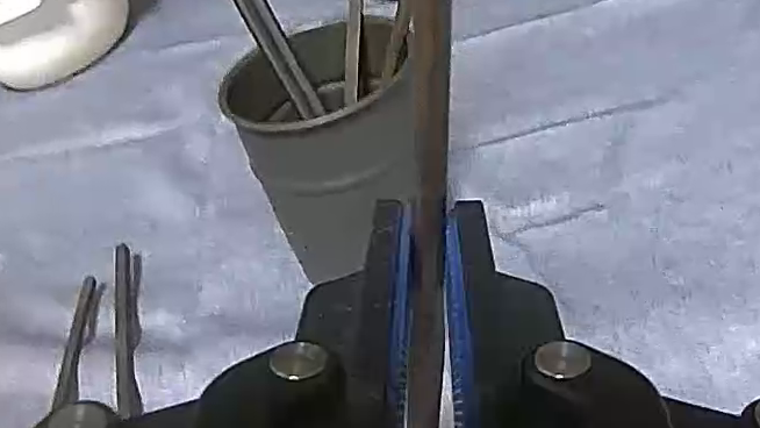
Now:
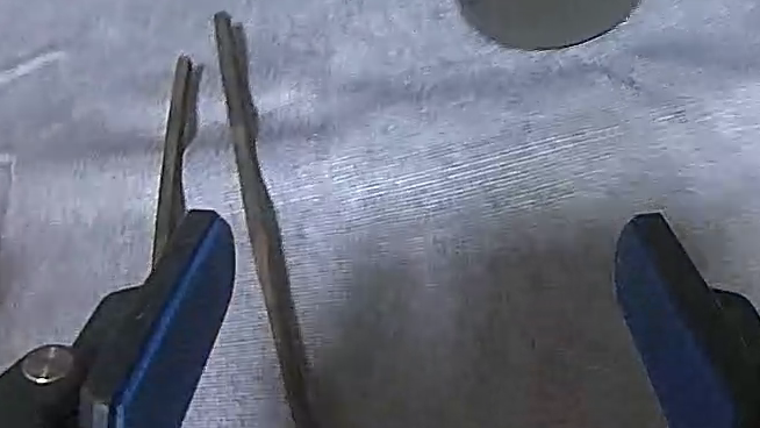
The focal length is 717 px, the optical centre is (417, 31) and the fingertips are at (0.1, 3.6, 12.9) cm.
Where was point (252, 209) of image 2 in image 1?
[124, 402]
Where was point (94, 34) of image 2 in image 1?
[25, 240]
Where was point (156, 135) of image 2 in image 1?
[61, 335]
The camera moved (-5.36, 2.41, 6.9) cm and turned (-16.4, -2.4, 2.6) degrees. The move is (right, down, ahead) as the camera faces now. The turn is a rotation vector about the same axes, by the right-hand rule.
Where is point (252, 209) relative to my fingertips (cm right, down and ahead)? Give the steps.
Match in image 1: (124, 402)
Lens distortion: too large to triangulate
Estimated depth ≈ 23.1 cm
Right of the camera ≈ -5.5 cm
Down from the camera ≈ 6.0 cm
From the fingertips = (right, down, depth) - fingertips = (-5.5, 6.0, 23.1) - (0.1, 3.6, 12.9) = (-5.6, 2.4, 10.2) cm
If I closed now, would that point be between the fingertips? no
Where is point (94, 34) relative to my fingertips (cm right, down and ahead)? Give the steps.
Match in image 1: (25, 240)
Lens distortion: too large to triangulate
Estimated depth ≈ 33.8 cm
Right of the camera ≈ -16.4 cm
Down from the camera ≈ 0.1 cm
From the fingertips = (right, down, depth) - fingertips = (-16.4, 0.1, 33.8) - (0.1, 3.6, 12.9) = (-16.5, -3.5, 20.9) cm
If I closed now, would that point be between the fingertips? no
